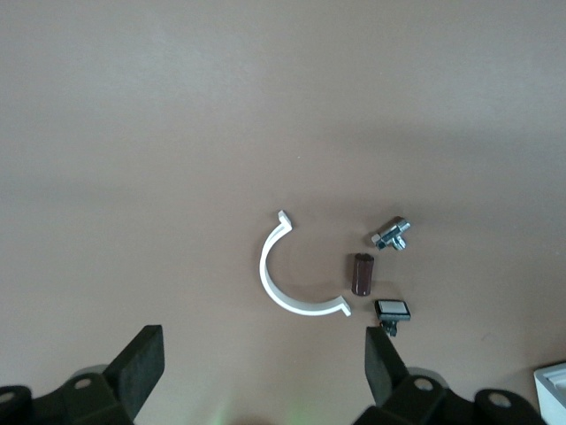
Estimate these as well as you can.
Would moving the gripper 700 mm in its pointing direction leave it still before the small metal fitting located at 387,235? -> No.
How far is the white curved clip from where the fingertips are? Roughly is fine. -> About 399 mm.
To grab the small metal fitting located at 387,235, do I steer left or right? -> Right.
